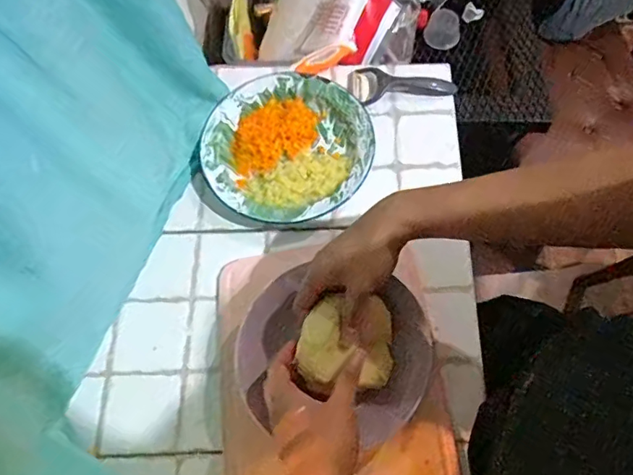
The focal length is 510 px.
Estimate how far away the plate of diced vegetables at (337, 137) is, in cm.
64.2
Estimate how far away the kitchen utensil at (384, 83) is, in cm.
68.8
